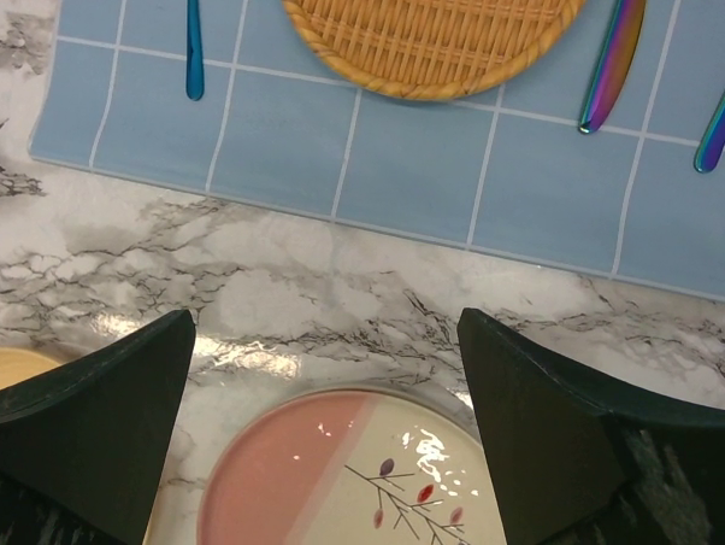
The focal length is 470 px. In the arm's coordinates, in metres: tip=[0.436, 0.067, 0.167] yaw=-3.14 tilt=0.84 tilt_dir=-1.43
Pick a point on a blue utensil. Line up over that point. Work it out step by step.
Blue utensil: at (196, 83)
Spot straight below the gripper: (369, 280)
Gap right in the image: about -0.109 m
Gap up in the image: about 0.126 m
Image right, in the arm's axes = (cos(yaw), sin(yaw)) = (cos(-3.14), sin(-3.14)) = (-1.000, -0.002)
Image up, in the arm's axes = (-sin(yaw), cos(yaw)) = (0.002, -1.000)
Move = gap right * image right + gap up * image up = -0.109 * (-1.000, -0.002) + 0.126 * (0.002, -1.000) = (0.109, -0.126) m
Target = tip + move = (0.436, 0.067) + (0.109, -0.126) = (0.545, -0.059) m
Length of the move = sqrt(0.109^2 + (-0.126)^2) = 0.167 m
Lined up already (within 0.02 m)? 0.167 >= 0.02, so no
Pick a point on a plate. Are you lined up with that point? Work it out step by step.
Plate: at (341, 467)
Spot straight below the gripper: (369, 280)
Gap right in the image: about -0.017 m
Gap up in the image: about -0.114 m
Image right, in the arm's axes = (cos(yaw), sin(yaw)) = (cos(-3.14), sin(-3.14)) = (-1.000, -0.002)
Image up, in the arm's axes = (-sin(yaw), cos(yaw)) = (0.002, -1.000)
Move = gap right * image right + gap up * image up = -0.017 * (-1.000, -0.002) + (-0.114) * (0.002, -1.000) = (0.017, 0.114) m
Target = tip + move = (0.436, 0.067) + (0.017, 0.114) = (0.453, 0.181) m
Length of the move = sqrt(0.017^2 + 0.114^2) = 0.115 m
Lined up (within 0.02 m)? 0.115 >= 0.02, so no
